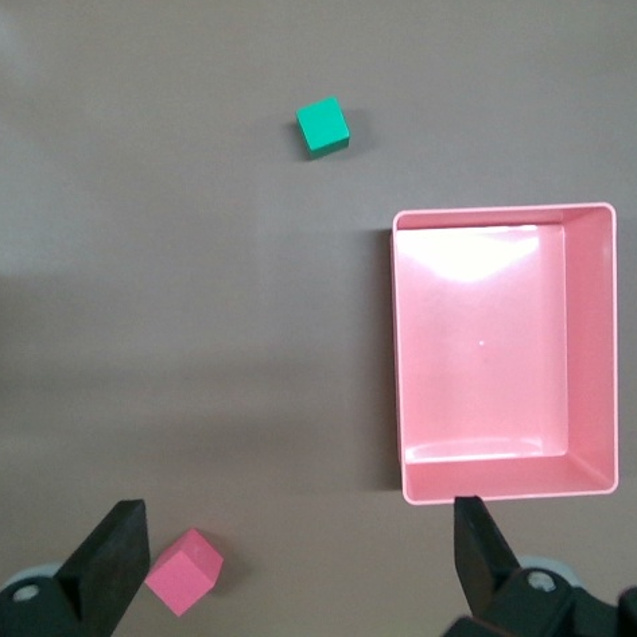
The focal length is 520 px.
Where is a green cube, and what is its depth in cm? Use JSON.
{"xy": [325, 131], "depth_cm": 60.4}
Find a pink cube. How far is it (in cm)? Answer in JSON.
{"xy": [187, 568], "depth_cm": 60.7}
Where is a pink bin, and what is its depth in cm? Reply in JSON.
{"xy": [504, 300], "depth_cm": 66.1}
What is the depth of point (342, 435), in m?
0.669
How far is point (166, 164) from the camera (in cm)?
64.2
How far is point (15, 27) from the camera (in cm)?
62.7
